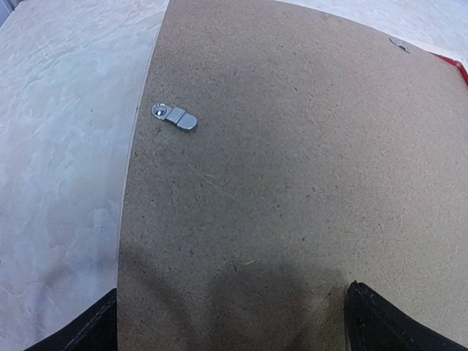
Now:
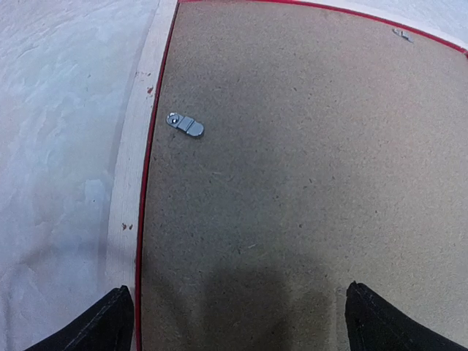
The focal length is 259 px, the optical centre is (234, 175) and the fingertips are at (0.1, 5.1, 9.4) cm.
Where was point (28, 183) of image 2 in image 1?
[42, 210]
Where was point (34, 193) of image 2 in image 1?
[48, 219]
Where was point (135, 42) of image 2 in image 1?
[133, 74]
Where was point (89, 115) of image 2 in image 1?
[94, 149]
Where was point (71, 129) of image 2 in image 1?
[78, 161]
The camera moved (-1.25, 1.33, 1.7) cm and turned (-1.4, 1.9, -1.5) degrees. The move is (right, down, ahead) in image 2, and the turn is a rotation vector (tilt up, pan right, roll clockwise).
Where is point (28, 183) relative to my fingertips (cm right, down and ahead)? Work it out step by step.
Same point in image 1: (42, 210)
Lens distortion: too large to triangulate
Estimated depth: about 13.3 cm
Right of the camera: about -13.6 cm
Down from the camera: about 0.5 cm
From the fingertips = (right, down, depth) - fingertips = (-13.6, 0.5, 13.3) - (0.1, 5.1, 9.4) = (-13.7, -4.6, 3.9) cm
Between the fingers? no
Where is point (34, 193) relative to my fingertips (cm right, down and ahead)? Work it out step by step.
Same point in image 1: (48, 219)
Lens distortion: too large to triangulate
Estimated depth: about 13.1 cm
Right of the camera: about -12.8 cm
Down from the camera: about 1.1 cm
From the fingertips = (right, down, depth) - fingertips = (-12.8, 1.1, 13.1) - (0.1, 5.1, 9.4) = (-12.9, -4.0, 3.7) cm
Between the fingers? no
